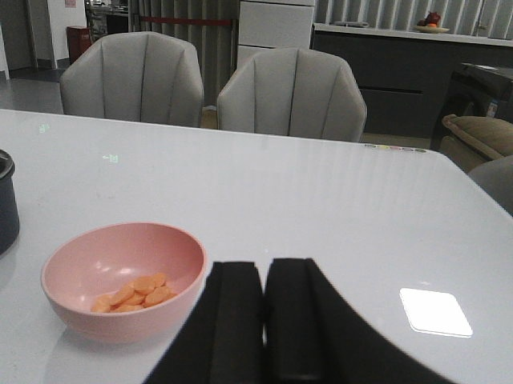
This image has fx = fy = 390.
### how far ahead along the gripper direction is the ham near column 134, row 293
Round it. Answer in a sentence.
Looking down the gripper's axis, the fingertips are behind the ham near column 134, row 293 by 21 cm.

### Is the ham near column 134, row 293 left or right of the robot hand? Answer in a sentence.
The side of the gripper that the ham near column 134, row 293 is on is the left.

